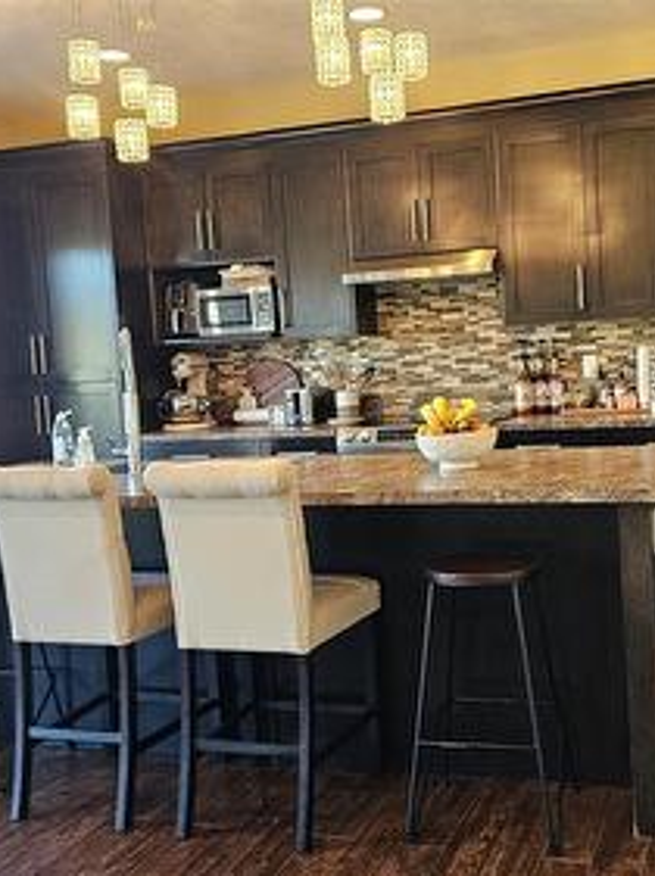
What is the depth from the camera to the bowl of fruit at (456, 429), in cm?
323.4
